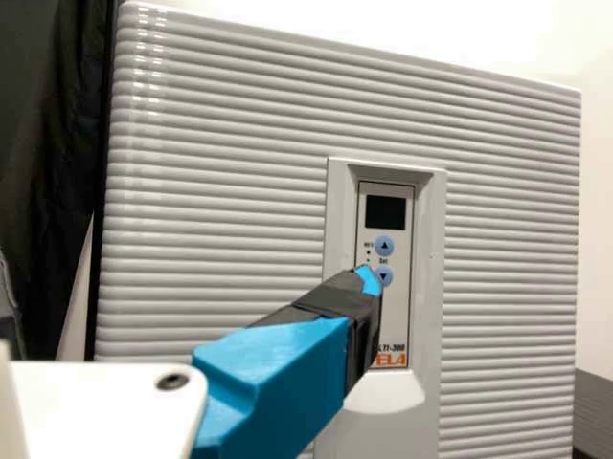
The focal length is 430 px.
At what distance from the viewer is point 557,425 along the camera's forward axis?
31.1 cm

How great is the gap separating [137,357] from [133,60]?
16.7cm

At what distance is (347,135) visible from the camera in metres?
0.274

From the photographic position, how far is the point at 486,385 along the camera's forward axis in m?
0.296

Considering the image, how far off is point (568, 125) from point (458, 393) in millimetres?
207

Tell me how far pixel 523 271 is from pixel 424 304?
3.14 inches

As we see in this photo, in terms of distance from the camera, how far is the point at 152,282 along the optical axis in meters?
0.246

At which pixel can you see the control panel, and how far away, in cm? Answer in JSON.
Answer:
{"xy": [397, 306], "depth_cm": 28.2}

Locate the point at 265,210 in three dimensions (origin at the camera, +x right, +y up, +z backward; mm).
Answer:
(-23, 9, -262)

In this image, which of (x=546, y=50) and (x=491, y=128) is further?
(x=546, y=50)

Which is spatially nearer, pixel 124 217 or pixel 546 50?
pixel 124 217

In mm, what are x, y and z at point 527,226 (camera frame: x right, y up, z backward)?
(159, 0, -308)

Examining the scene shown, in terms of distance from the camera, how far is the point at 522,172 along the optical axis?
0.307 meters

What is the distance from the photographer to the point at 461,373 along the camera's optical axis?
29.2cm

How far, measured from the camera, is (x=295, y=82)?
0.873 feet

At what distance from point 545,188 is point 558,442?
183 mm

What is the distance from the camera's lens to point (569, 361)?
1.032 ft

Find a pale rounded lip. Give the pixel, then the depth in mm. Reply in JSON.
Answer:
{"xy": [383, 394], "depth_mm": 276}
